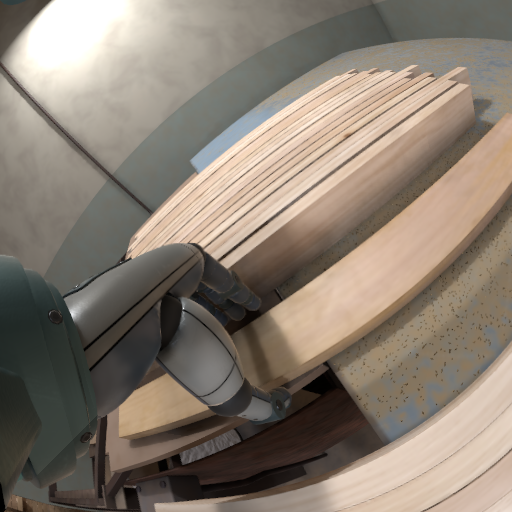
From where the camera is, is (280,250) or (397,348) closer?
(397,348)

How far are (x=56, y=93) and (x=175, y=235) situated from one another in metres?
1.13

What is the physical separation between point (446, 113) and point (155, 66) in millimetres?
1139

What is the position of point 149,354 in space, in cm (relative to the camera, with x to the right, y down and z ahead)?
(-3.2, 3.0, 6.2)

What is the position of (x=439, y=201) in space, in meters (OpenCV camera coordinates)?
(0.149, -0.044, 0.148)

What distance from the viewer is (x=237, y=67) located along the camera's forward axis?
0.88 meters

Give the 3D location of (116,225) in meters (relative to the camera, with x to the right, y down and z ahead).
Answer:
(-0.725, -0.159, 1.072)

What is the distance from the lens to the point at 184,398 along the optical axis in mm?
185

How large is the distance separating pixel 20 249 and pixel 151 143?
100.4cm

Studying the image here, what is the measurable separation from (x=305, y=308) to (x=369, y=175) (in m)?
0.13

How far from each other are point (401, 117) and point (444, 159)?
0.07 metres

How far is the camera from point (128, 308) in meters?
0.06

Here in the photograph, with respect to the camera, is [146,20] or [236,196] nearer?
[236,196]

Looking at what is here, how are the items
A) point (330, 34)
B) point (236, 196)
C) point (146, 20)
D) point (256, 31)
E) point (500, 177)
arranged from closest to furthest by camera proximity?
point (500, 177) → point (236, 196) → point (146, 20) → point (256, 31) → point (330, 34)

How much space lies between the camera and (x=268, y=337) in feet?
0.58

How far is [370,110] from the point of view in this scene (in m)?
0.22

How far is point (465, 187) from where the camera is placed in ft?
0.45

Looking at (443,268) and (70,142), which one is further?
(70,142)

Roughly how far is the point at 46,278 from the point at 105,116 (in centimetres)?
99.2

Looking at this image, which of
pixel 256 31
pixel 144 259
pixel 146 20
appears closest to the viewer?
pixel 144 259

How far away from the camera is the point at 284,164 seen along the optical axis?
0.26 metres

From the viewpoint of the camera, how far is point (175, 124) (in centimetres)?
94.0

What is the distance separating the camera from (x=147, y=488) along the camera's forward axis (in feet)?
0.65
